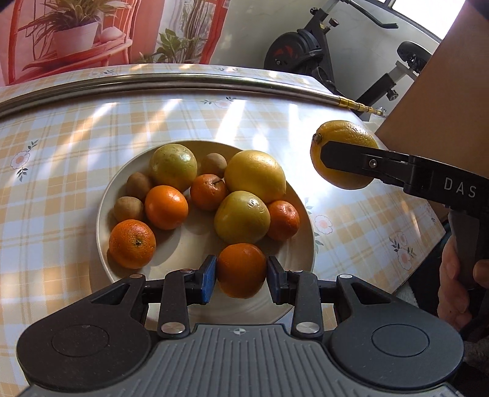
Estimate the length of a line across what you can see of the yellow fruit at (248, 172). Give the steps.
True size: about 5.9 cm
Edge pixels: (227, 165), (286, 185)
Apparent size = sqrt((286 - 227)^2 + (185 - 165)^2) = 62 px
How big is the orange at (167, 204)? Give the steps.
True size: about 3.3 cm
Edge pixels: (151, 221), (180, 192)
Apparent size = sqrt((180 - 151)^2 + (221 - 192)^2) = 41 px
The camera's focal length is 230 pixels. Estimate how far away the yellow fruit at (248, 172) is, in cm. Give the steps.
Distance = focal length * true size / apparent size = 230 * 5.9 / 62 = 21.9 cm
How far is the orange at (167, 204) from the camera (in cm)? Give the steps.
Distance = focal length * true size / apparent size = 230 * 3.3 / 41 = 18.5 cm
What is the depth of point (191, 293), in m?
0.10
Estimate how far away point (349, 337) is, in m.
0.05
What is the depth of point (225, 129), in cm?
31.0
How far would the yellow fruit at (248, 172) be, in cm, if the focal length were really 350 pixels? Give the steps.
Distance = focal length * true size / apparent size = 350 * 5.9 / 62 = 33.3 cm
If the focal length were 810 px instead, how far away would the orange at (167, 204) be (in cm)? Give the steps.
Distance = focal length * true size / apparent size = 810 * 3.3 / 41 = 65.2 cm
